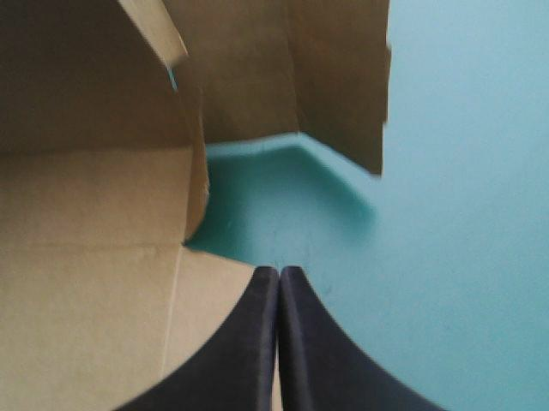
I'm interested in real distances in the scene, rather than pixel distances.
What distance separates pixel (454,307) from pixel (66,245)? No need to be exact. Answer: 31 cm.
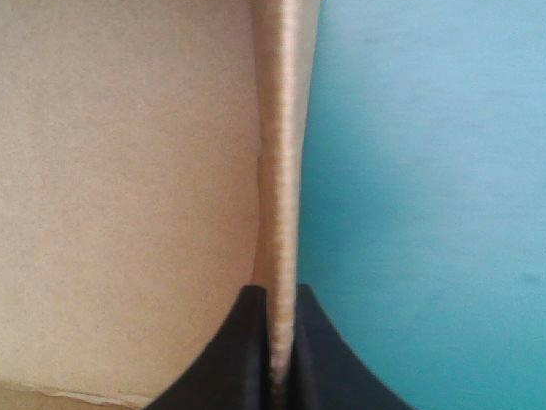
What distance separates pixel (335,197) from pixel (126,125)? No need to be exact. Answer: 9 cm.
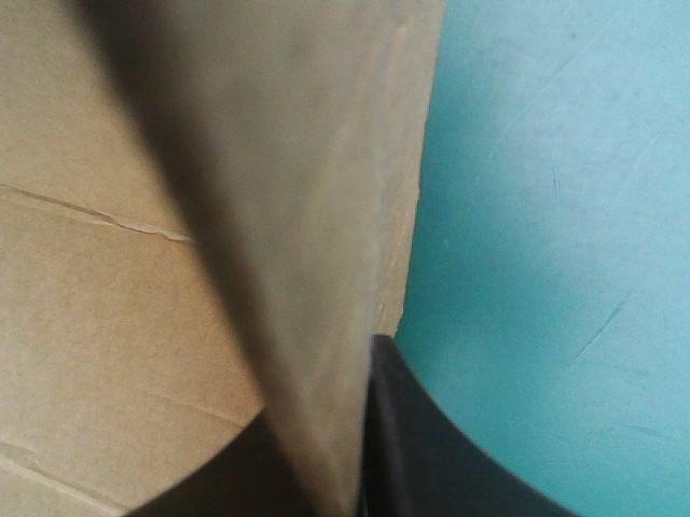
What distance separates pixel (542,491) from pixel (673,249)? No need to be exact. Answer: 10 cm.
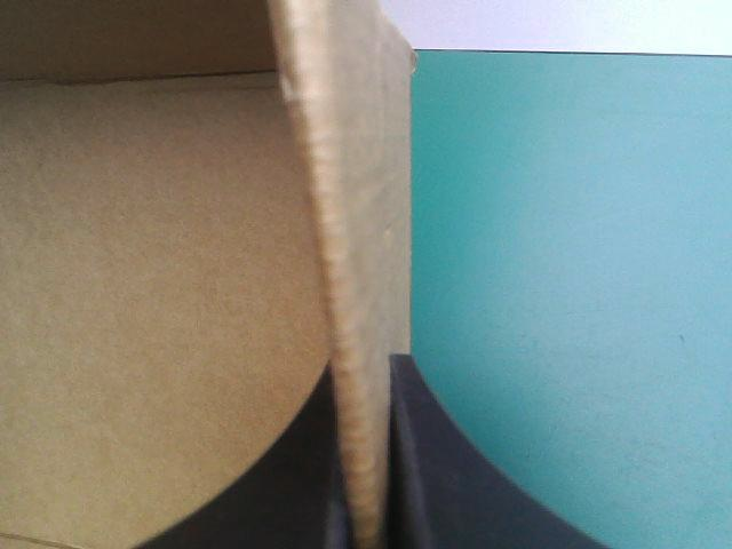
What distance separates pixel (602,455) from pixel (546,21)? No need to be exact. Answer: 33 cm.
